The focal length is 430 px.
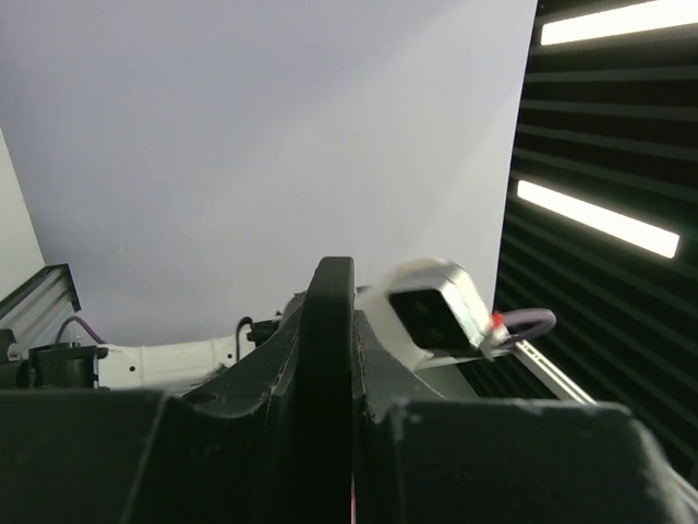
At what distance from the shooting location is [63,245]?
0.752 m

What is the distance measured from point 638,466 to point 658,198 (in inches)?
95.22

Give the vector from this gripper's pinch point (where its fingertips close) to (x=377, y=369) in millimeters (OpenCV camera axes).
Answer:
(12, 4, -59)

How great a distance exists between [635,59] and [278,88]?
2001mm

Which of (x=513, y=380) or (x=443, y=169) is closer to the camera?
(x=443, y=169)

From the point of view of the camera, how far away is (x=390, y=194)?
877 millimetres

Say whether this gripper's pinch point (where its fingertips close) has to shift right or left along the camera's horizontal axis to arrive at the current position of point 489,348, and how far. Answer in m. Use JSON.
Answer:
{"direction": "right", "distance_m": 0.078}

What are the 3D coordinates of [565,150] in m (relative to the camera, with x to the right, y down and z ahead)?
(1.289, -0.688, 2.506)

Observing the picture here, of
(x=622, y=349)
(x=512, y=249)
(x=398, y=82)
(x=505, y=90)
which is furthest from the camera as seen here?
(x=512, y=249)

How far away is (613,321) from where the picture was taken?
2.332 meters

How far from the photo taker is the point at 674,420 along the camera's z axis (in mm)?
2022

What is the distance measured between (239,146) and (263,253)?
21.2 centimetres

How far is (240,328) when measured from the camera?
0.605m

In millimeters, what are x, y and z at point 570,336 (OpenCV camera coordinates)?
(1415, 439, 2687)

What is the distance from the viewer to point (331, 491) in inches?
3.26

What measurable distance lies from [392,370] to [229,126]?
2.427 ft

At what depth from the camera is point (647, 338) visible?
2129 millimetres

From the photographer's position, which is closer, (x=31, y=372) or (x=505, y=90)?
(x=31, y=372)

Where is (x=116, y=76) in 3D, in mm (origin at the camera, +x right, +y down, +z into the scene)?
(-366, -302, 674)

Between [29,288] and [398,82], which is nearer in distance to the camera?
[29,288]

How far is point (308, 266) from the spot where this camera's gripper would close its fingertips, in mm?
750

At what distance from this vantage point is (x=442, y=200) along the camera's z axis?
0.912m

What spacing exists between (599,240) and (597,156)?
458mm

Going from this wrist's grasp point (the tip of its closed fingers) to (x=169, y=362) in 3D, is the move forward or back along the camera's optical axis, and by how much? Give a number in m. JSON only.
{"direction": "forward", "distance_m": 0.393}

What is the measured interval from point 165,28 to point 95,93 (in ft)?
0.495

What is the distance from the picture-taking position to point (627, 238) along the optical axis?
7.007 feet

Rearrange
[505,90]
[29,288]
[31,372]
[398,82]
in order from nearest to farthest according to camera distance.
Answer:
[31,372] < [29,288] < [398,82] < [505,90]
